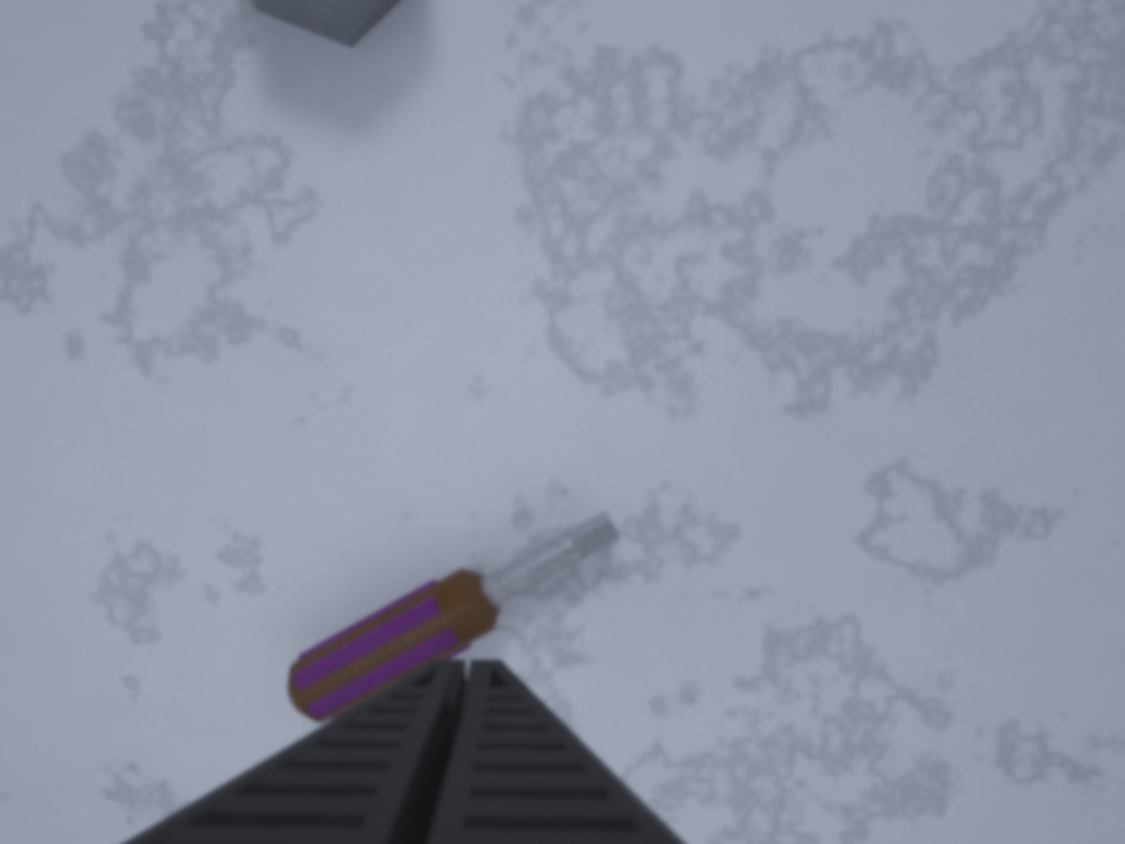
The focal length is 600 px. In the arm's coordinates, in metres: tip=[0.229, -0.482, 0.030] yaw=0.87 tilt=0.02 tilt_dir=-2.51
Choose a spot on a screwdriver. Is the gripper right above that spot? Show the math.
Screwdriver: pixel (427, 625)
Going straight down, the gripper lands at: (487, 624)
Gap right in the picture ~ -0.013 m
Gap up in the picture ~ 0.000 m
Picture right, in the arm's axes = (cos(yaw), sin(yaw)) = (cos(0.87), sin(0.87)) = (0.645, 0.764)
Picture up, in the arm's axes = (-sin(yaw), cos(yaw)) = (-0.764, 0.645)
Move = gap right * picture right + gap up * picture up = -0.013 * (0.645, 0.764) + 0.000 * (-0.764, 0.645) = (-0.008, -0.010) m
Goal = tip + move = (0.229, -0.482) + (-0.008, -0.010) = (0.221, -0.492) m
Length of the move = sqrt((-0.008)**2 + (-0.010)**2) = 0.013 m
Lined up (within 0.02 m)? 0.013 < 0.02, so yes
